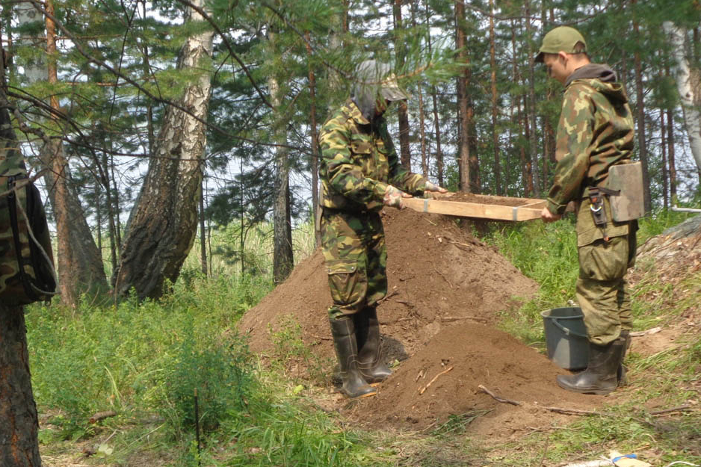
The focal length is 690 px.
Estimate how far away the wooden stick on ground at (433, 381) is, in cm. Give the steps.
Opposite edges: (418, 393), (452, 365)
Physical span: about 29.8 cm
Apparent span = sqrt((452 - 418)^2 + (393 - 365)^2) = 44 px
Distance from the camera = focal length * physical span / apparent span = 690 * 29.8 / 44 = 467.3 cm
